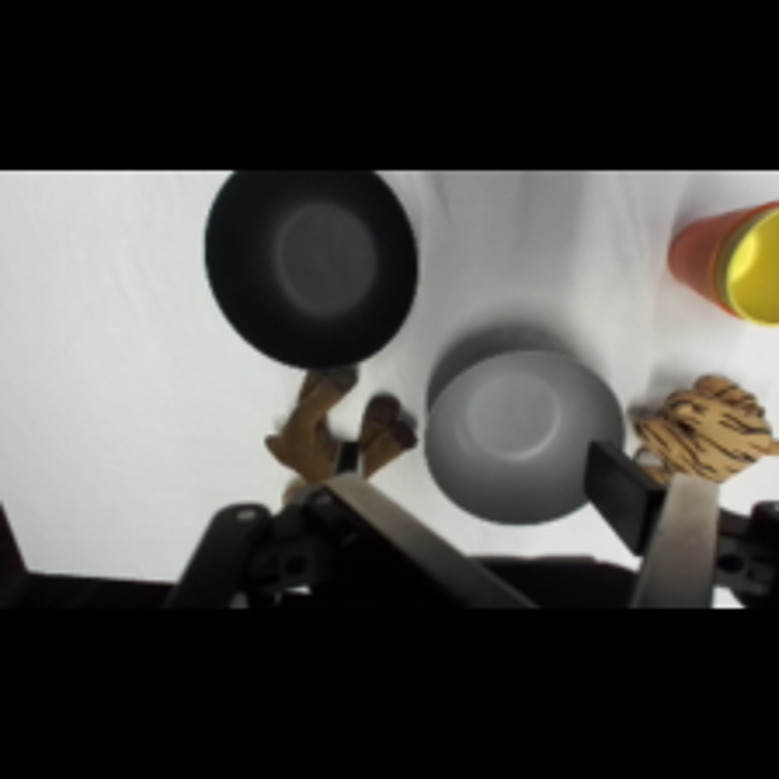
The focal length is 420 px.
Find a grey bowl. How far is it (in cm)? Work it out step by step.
Location: (509, 439)
Endpoints: (474, 511), (568, 361)
Size in the image = √((568 - 474)² + (511 - 361)²) = 177 px
True size ≈ 16.9 cm
Depth = focal length · true size / size in the image = 420 · 16.9 / 177 = 40.1 cm
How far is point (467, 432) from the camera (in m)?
0.440
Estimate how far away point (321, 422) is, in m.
0.452
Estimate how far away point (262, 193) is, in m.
0.359
